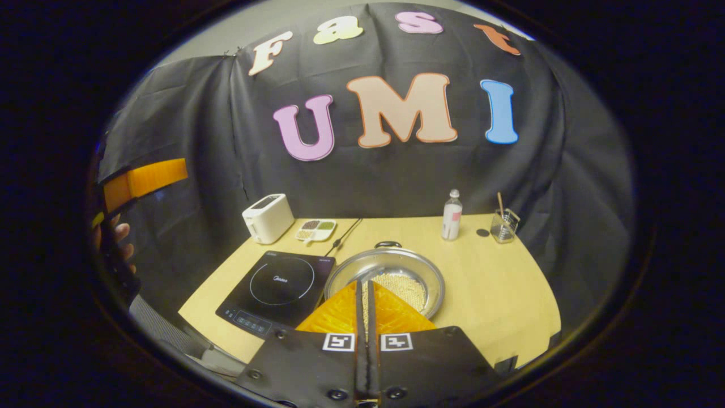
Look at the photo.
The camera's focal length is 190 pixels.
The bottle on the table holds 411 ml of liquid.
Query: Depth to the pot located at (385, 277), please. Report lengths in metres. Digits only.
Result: 0.479
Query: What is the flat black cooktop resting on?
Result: The light wooden table
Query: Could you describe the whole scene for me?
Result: A light wooden table holds a black cooktop, a metal pan with small pale grains in it, a white toaster-like appliance, a bottle and a few small containers. Behind it hangs a black curtain with colorful letters spelling "Fast UMI". A gripper with orange-yellow fingers and square black-and-white markers reaches in from the bottom, and part of a person's hand shows at the left edge.
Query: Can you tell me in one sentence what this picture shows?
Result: A fisheye view from above a gripper shows a wooden table with cooking items on it, in front of a black curtain decorated with colorful letters.
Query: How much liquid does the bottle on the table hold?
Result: 411 ml
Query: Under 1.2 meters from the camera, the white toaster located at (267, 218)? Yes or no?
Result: yes
